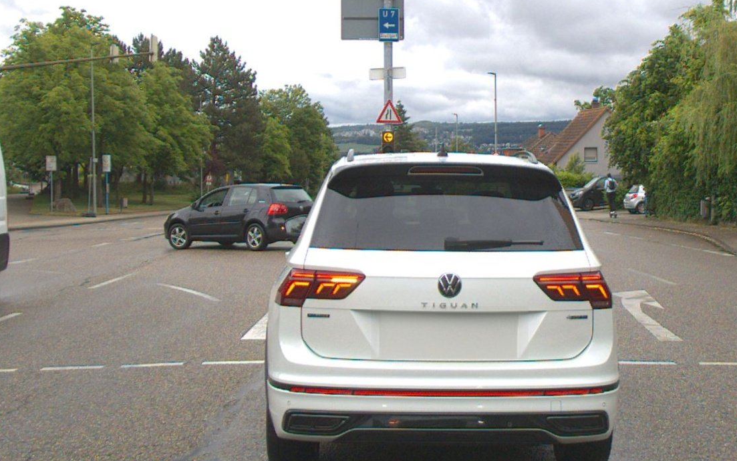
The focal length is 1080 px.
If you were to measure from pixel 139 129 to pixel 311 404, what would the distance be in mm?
62532

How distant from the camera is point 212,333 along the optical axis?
11068mm

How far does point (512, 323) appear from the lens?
4946mm

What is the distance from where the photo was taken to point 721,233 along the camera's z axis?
32062 millimetres

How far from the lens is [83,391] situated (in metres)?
8.22

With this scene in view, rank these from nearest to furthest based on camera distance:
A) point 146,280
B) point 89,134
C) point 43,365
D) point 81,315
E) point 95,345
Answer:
point 43,365
point 95,345
point 81,315
point 146,280
point 89,134

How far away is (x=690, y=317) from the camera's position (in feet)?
40.1

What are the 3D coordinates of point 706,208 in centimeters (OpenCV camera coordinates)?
(1230, -73, 3862)

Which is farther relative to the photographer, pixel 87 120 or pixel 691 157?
pixel 87 120

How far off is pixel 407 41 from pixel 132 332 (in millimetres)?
23545

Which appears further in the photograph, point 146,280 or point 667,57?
point 667,57

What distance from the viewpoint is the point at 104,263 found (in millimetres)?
21497

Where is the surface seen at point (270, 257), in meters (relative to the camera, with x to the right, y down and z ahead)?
(-1.98, 0.52, 22.12)

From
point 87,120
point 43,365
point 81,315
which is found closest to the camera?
point 43,365

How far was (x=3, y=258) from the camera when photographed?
15203mm

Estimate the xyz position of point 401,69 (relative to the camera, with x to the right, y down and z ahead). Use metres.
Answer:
(1.03, -4.89, 34.12)

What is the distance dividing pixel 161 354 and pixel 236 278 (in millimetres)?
7521

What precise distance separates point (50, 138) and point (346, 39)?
28.4 meters

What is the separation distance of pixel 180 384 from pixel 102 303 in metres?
6.34

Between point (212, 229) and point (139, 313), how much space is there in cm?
1272

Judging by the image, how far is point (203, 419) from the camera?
7085 mm

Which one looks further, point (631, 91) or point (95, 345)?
point (631, 91)

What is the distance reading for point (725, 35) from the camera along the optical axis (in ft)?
103
